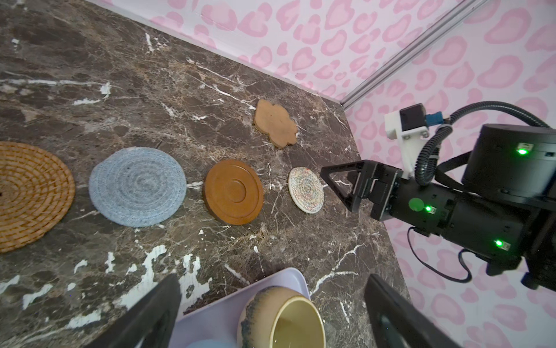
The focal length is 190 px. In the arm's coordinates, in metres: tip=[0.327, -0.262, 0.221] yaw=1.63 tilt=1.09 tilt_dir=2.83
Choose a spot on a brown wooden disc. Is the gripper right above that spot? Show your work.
Brown wooden disc: pixel (232, 187)
Where the gripper would land: (172, 289)
Gap right in the picture: about 0.062 m
Gap up in the picture: about 0.143 m
Picture right, in the arm's axes = (cos(yaw), sin(yaw)) = (cos(1.63), sin(1.63)) = (-0.059, 0.998)
Picture up, in the arm's axes = (-sin(yaw), cos(yaw)) = (-0.998, -0.059)
Move = gap right * picture right + gap up * picture up = 0.062 * (-0.059, 0.998) + 0.143 * (-0.998, -0.059) = (-0.146, 0.053) m
New position = tip + move = (0.327, -0.262) + (-0.146, 0.053) = (0.181, -0.209) m
Distance to move = sqrt((-0.146)^2 + 0.053^2) = 0.155 m
Lined up (within 0.02 m)? 0.155 >= 0.02, so no
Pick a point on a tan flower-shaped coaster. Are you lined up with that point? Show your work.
Tan flower-shaped coaster: pixel (275, 123)
Where the gripper would land: (172, 289)
Gap right in the picture: about 0.152 m
Gap up in the picture: about 0.321 m
Picture right, in the arm's axes = (cos(yaw), sin(yaw)) = (cos(1.63), sin(1.63)) = (-0.059, 0.998)
Picture up, in the arm's axes = (-sin(yaw), cos(yaw)) = (-0.998, -0.059)
Move = gap right * picture right + gap up * picture up = 0.152 * (-0.059, 0.998) + 0.321 * (-0.998, -0.059) = (-0.329, 0.133) m
New position = tip + move = (0.327, -0.262) + (-0.329, 0.133) = (-0.002, -0.129) m
Distance to move = sqrt((-0.329)^2 + 0.133^2) = 0.355 m
Lined up (within 0.02 m)? 0.355 >= 0.02, so no
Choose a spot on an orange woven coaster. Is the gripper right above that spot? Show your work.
Orange woven coaster: pixel (41, 195)
Where the gripper would land: (172, 289)
Gap right in the picture: about -0.148 m
Gap up in the picture: about 0.082 m
Picture right, in the arm's axes = (cos(yaw), sin(yaw)) = (cos(1.63), sin(1.63)) = (-0.059, 0.998)
Picture up, in the arm's axes = (-sin(yaw), cos(yaw)) = (-0.998, -0.059)
Move = gap right * picture right + gap up * picture up = -0.148 * (-0.059, 0.998) + 0.082 * (-0.998, -0.059) = (-0.073, -0.153) m
New position = tip + move = (0.327, -0.262) + (-0.073, -0.153) = (0.254, -0.415) m
Distance to move = sqrt((-0.073)^2 + (-0.153)^2) = 0.170 m
Lined up (within 0.02 m)? 0.170 >= 0.02, so no
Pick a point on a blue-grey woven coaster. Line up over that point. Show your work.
Blue-grey woven coaster: pixel (137, 185)
Where the gripper would land: (172, 289)
Gap right in the picture: about -0.069 m
Gap up in the picture: about 0.112 m
Picture right, in the arm's axes = (cos(yaw), sin(yaw)) = (cos(1.63), sin(1.63)) = (-0.059, 0.998)
Picture up, in the arm's axes = (-sin(yaw), cos(yaw)) = (-0.998, -0.059)
Move = gap right * picture right + gap up * picture up = -0.069 * (-0.059, 0.998) + 0.112 * (-0.998, -0.059) = (-0.108, -0.075) m
New position = tip + move = (0.327, -0.262) + (-0.108, -0.075) = (0.219, -0.337) m
Distance to move = sqrt((-0.108)^2 + (-0.075)^2) = 0.131 m
Lined up before moving (within 0.02 m)? 0.131 >= 0.02, so no
